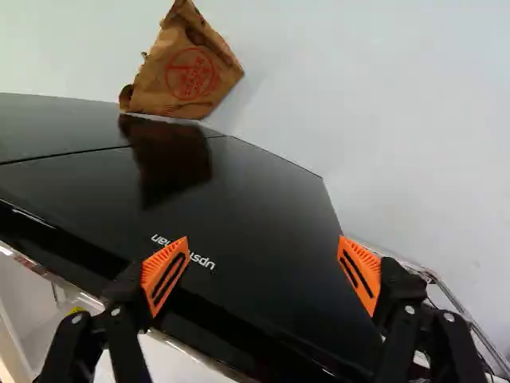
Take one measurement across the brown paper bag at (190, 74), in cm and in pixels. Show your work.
True size ≈ 31.9 cm
Edge pixels: (148, 50), (225, 95)
Size in the image = √((225 - 148)² + (95 - 50)²) = 89 px
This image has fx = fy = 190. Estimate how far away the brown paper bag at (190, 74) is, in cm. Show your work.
Distance = focal length × true size / size in the image = 190 × 31.9 / 89 = 68.1 cm
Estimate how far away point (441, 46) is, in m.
0.65
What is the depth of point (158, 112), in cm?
67.7
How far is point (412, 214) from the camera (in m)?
0.86
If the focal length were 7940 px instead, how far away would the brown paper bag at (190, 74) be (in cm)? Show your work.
Distance = focal length × true size / size in the image = 7940 × 31.9 / 89 = 2845.9 cm
